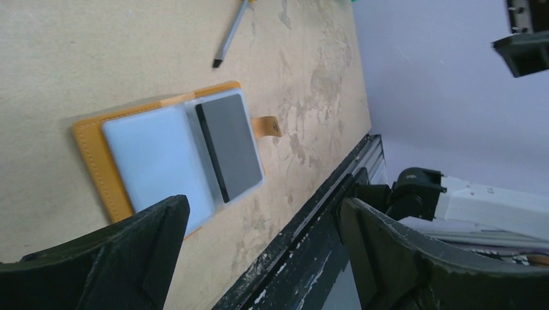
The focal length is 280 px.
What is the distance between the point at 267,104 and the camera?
1.072 ft

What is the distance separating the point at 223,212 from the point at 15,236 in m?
0.144

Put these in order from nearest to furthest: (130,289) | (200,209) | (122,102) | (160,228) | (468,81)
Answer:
(130,289)
(160,228)
(122,102)
(200,209)
(468,81)

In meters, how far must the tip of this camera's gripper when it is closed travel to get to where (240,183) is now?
0.107

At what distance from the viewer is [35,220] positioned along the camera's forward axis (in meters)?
0.141

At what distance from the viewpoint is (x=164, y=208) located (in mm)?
117

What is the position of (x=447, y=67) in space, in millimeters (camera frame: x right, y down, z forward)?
(384, -205, 627)

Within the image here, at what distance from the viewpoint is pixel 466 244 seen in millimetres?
719

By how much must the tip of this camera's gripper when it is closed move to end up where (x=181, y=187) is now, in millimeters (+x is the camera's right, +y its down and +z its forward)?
(-63, -2, 55)

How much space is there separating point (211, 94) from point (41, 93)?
117 mm

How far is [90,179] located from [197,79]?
0.386 ft

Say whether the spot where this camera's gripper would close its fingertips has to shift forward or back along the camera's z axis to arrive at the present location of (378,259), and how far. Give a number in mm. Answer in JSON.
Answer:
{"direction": "back", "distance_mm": 51}

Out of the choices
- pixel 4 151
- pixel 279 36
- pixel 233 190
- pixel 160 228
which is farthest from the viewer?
pixel 279 36

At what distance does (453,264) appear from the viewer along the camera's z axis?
63 mm

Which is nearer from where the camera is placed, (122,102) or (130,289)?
(130,289)

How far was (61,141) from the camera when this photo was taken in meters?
0.153

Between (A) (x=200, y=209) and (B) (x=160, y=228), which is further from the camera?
(A) (x=200, y=209)

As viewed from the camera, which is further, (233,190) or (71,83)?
(233,190)

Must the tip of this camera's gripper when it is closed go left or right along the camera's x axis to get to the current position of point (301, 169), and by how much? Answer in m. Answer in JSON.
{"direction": "right", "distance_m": 0.039}

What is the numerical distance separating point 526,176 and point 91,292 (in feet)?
2.704

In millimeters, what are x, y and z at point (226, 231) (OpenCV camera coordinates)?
(-48, 69, 259)

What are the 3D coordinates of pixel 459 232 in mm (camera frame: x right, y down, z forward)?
(477, 197, 725)

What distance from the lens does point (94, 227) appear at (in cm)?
16.4

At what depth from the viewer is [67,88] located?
6.18 inches

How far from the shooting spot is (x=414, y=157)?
74.1 cm

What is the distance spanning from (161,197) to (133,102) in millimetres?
68

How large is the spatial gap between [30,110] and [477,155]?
796 millimetres
